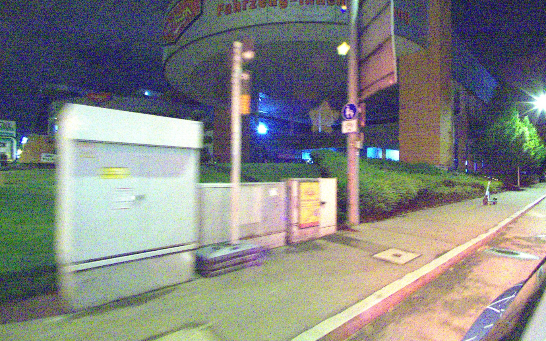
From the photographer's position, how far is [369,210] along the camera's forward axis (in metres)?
7.84

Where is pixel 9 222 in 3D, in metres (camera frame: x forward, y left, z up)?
(4.44, 4.09, -0.83)

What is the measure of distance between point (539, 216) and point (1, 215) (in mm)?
14379

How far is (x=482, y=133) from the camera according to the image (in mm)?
29471

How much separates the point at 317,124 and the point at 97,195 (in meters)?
59.1

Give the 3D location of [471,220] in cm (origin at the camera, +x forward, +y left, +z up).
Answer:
(800, -571, -146)

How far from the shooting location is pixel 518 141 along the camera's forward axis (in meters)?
26.1

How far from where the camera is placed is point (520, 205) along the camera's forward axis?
12363 mm

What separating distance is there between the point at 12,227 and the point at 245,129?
4155 centimetres

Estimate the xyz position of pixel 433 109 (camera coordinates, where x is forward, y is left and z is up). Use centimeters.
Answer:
(2296, -1334, 453)

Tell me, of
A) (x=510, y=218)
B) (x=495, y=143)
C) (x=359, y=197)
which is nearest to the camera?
(x=359, y=197)

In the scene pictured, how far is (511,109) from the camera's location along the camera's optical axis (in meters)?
27.0

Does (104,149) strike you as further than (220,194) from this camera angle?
No

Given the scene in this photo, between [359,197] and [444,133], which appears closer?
[359,197]

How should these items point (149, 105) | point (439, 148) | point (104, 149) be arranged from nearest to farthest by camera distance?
point (104, 149)
point (439, 148)
point (149, 105)

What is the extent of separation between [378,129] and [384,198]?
3664cm

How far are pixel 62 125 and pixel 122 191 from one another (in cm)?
1073

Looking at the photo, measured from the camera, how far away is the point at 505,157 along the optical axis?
2686cm

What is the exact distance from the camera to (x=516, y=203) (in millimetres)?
12636

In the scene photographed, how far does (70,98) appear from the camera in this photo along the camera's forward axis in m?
47.6

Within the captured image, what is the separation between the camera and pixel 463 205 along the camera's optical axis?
11.7 m

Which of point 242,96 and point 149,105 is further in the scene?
point 149,105

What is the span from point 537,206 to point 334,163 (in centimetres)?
955
